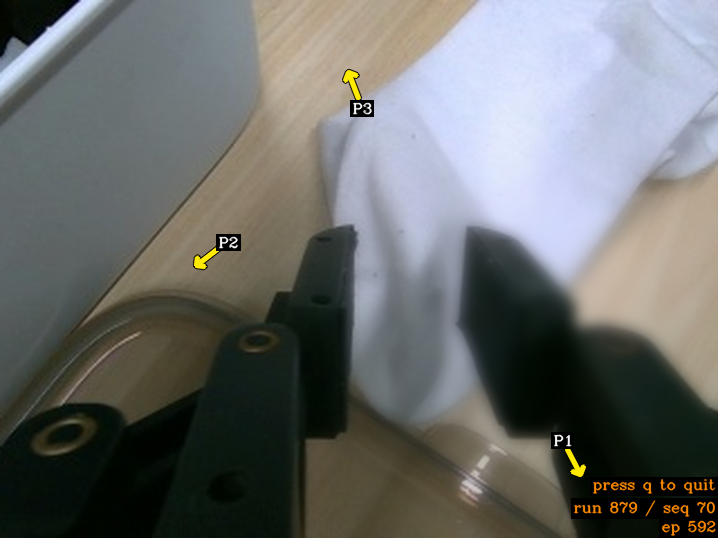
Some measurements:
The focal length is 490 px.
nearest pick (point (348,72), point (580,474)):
Point (580,474).
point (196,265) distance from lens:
14.7 centimetres.
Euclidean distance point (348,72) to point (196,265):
8.2 centimetres.
